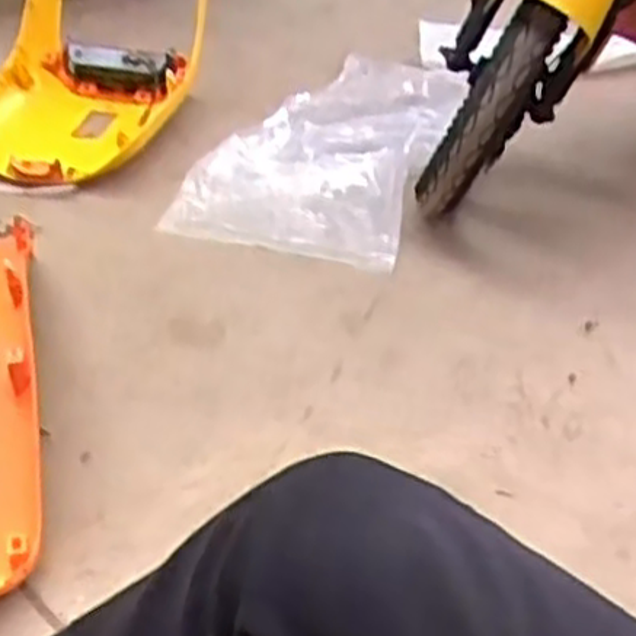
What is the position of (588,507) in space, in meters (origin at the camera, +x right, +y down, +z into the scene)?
(0.283, 0.197, 0.991)

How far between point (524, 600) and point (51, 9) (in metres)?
1.684

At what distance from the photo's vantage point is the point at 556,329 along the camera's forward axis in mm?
1325

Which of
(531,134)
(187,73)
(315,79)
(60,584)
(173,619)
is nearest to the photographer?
(173,619)

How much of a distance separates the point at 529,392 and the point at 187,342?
1.391 feet

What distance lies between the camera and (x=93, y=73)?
1.822 meters

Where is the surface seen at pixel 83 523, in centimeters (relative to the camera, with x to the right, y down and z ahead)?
(-22.8, 20.0, 92.6)

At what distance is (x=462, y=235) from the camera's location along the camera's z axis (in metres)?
1.450

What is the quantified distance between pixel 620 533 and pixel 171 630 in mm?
629

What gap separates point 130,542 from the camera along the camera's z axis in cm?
89.8

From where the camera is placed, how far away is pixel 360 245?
1.412 meters

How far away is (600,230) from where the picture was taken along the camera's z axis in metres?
1.422

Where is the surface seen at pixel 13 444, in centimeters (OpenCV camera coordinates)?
(-29.3, 12.3, 92.9)

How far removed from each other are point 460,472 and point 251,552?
0.601 metres

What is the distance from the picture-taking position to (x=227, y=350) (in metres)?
1.184

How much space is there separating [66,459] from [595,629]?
737 mm

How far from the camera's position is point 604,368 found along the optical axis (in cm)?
120.0

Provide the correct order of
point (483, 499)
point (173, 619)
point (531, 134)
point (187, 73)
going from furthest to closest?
1. point (187, 73)
2. point (531, 134)
3. point (483, 499)
4. point (173, 619)

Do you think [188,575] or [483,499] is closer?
[188,575]

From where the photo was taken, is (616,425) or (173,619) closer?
(173,619)

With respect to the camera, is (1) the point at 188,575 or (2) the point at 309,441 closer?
(1) the point at 188,575

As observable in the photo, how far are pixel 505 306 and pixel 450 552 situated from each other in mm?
979

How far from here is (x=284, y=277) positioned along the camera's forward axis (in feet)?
4.478
